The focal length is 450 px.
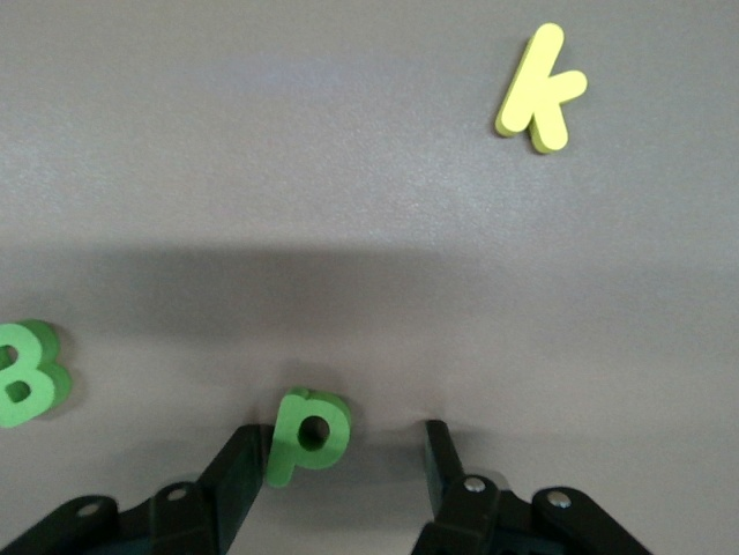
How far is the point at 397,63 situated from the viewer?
0.456ft

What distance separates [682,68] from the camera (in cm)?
14.1

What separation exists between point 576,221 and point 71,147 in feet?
0.536

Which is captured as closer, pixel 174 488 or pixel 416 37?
pixel 174 488

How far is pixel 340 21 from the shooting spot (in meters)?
0.138

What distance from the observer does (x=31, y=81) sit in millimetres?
138

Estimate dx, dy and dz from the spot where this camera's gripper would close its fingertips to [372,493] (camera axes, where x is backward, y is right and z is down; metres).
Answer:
(0.011, 0.011, 0.014)

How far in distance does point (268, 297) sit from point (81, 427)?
0.078m

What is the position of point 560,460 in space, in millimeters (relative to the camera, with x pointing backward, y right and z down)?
(-153, 65, 62)

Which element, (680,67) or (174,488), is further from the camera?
(680,67)

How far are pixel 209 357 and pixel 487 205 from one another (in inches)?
4.08

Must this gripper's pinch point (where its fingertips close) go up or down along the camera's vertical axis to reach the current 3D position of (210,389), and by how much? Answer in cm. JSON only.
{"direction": "up", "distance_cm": 2.3}

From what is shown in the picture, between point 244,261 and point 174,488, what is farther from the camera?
point 244,261

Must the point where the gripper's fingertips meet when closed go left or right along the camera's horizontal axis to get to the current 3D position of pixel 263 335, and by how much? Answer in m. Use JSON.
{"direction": "left", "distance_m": 0.025}

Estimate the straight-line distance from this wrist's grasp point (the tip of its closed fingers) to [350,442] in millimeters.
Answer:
14

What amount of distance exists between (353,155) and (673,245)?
4.30 inches

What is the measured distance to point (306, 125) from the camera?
0.140 m

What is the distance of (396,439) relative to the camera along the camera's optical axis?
15.1 centimetres

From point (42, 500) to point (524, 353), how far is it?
0.561 feet

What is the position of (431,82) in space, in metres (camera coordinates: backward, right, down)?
(-0.140, 0.019, -0.062)

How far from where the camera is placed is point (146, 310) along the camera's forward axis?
14.5cm

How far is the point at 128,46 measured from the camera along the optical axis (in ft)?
0.450

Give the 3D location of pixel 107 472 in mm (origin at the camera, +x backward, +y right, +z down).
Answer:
(-150, -90, 66)

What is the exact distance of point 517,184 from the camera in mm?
143

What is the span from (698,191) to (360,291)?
11.5 centimetres
